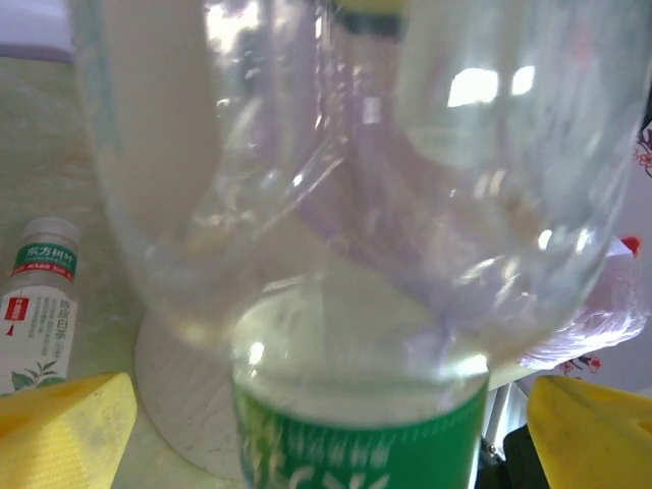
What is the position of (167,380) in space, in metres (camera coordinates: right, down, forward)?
(-0.114, 0.098, 0.287)

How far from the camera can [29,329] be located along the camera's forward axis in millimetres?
259

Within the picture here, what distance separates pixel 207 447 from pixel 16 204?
0.940ft

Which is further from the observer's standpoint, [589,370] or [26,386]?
[589,370]

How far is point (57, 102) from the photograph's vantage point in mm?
481

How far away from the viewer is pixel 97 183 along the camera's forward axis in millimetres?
441

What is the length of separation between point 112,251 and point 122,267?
0.022 m

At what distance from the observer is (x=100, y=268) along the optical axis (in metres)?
0.382

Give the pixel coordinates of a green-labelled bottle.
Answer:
[357,428]

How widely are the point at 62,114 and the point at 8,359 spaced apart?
0.345m

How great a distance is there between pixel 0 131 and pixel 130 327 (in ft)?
0.832

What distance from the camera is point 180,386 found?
27.8 centimetres

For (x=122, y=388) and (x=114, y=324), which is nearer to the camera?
(x=122, y=388)

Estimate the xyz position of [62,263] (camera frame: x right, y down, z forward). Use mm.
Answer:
(-206, 15, 311)

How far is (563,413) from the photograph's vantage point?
7.9 centimetres

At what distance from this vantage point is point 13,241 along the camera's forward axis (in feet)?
1.141

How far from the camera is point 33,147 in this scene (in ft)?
1.381

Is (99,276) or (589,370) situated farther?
(589,370)
